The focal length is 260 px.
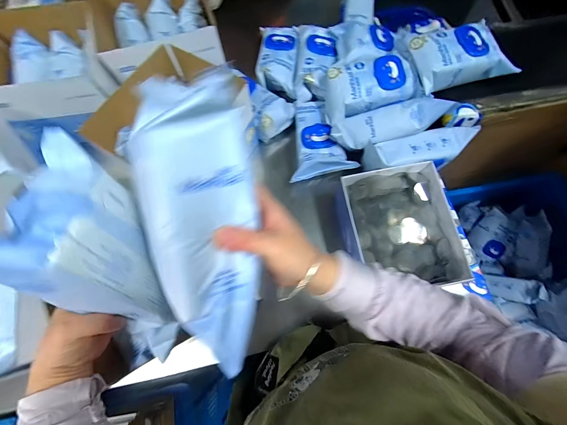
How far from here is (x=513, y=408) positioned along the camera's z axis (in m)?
0.17

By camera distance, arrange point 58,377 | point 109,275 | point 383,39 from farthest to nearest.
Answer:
1. point 383,39
2. point 58,377
3. point 109,275

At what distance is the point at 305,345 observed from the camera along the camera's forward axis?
415 mm

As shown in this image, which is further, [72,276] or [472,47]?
[472,47]

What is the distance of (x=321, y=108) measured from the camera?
63.7 cm

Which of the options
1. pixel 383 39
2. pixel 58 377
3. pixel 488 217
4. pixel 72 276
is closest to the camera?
pixel 72 276

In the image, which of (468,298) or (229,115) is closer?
(468,298)

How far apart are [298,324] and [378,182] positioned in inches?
13.88

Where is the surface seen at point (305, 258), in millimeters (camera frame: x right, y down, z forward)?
(21, 42, 245)

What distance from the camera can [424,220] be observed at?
557mm

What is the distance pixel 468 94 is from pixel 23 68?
3.529ft

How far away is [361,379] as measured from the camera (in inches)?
8.21

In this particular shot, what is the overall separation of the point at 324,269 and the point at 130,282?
0.19m

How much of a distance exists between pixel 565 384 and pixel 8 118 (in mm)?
931

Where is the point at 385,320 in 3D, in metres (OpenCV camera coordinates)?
(0.104, 0.110, 0.271)

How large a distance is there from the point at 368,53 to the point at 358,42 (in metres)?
0.04

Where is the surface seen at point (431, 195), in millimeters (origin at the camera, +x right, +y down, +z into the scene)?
(321, -36, 571)

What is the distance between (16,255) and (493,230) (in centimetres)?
123.4

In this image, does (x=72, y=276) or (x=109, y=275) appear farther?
(x=109, y=275)

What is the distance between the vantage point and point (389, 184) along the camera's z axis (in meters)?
0.58

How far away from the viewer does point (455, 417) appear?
159mm

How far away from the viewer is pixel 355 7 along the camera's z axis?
68.0 centimetres

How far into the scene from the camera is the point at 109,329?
285 millimetres
